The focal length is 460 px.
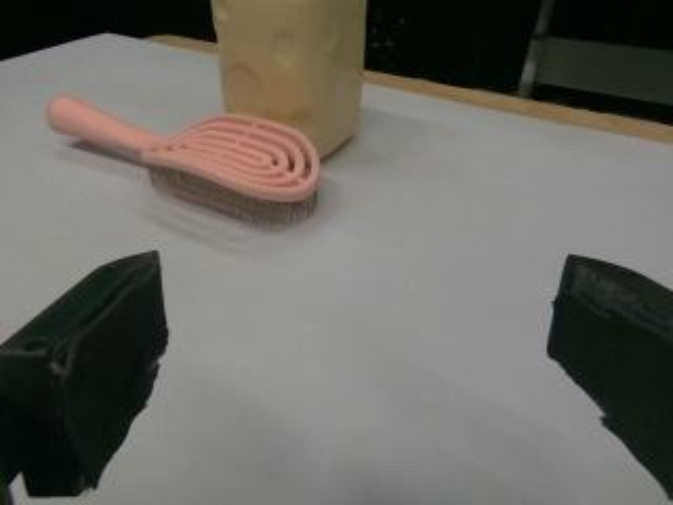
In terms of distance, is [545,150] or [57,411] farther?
[545,150]

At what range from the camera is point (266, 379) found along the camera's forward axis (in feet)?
0.613

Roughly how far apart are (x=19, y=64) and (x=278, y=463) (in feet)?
1.922

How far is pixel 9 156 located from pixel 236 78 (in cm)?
19.2

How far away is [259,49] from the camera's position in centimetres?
27.7

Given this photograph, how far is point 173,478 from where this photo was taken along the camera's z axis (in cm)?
15.4

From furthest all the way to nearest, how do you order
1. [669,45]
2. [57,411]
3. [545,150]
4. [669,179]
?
[669,45] > [545,150] > [669,179] > [57,411]

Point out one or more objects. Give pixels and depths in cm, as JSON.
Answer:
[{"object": "cup walls", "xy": [293, 55], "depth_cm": 27.2}, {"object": "pink hairbrush", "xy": [213, 158], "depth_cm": 26.9}]

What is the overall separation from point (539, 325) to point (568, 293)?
5.43 inches

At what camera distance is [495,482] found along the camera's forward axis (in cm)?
15.7

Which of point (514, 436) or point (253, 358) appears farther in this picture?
point (253, 358)

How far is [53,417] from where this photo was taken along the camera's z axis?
0.059 metres

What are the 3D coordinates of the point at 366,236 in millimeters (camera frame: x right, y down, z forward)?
(17, -9, 263)

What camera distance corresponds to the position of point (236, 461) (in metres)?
0.160

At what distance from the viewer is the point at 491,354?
0.200 m

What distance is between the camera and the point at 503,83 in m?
1.653

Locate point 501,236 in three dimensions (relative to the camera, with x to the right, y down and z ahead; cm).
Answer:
(9.3, -0.9, 26.5)
